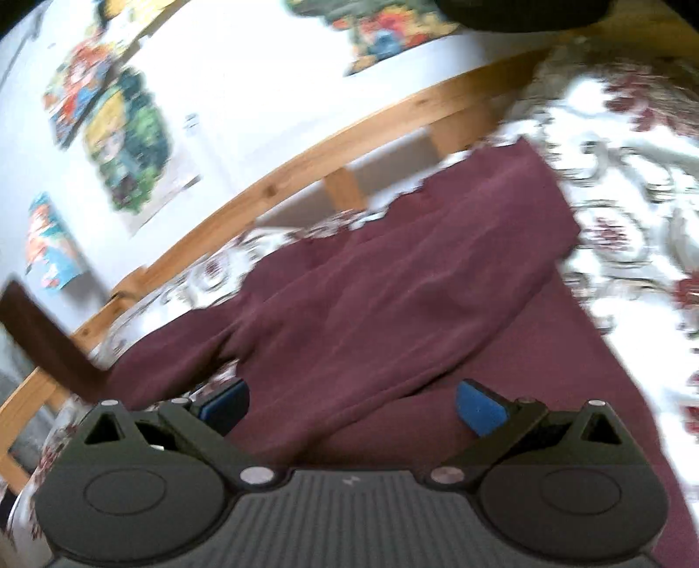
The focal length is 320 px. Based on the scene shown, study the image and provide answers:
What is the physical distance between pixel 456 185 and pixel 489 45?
355 millimetres

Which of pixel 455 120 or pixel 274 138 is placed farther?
pixel 274 138

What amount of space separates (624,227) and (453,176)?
243mm

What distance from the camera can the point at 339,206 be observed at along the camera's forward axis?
54.4cm

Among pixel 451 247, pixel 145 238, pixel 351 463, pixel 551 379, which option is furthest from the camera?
pixel 145 238

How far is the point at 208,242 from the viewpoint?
23.14 inches

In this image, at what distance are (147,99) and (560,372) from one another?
0.83 metres

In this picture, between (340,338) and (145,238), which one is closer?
(340,338)

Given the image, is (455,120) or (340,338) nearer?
(340,338)

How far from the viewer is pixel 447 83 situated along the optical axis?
1.374ft

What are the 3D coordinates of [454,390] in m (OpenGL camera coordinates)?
(0.063, -0.054, -0.190)

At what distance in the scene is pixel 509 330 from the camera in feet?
0.69

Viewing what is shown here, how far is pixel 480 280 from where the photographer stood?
0.26 meters

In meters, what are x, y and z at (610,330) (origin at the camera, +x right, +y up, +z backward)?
(0.166, -0.017, -0.161)

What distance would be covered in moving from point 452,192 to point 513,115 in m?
0.17

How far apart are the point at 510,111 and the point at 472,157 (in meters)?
0.11

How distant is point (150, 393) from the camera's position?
0.32 meters

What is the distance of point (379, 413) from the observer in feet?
0.68

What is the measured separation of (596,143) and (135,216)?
87.7 cm

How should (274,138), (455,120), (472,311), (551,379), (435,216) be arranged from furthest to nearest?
(274,138) → (455,120) → (435,216) → (472,311) → (551,379)

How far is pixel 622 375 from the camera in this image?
0.13 m

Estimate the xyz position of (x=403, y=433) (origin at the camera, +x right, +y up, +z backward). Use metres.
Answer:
(0.031, -0.079, -0.188)

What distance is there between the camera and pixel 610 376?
13.6cm
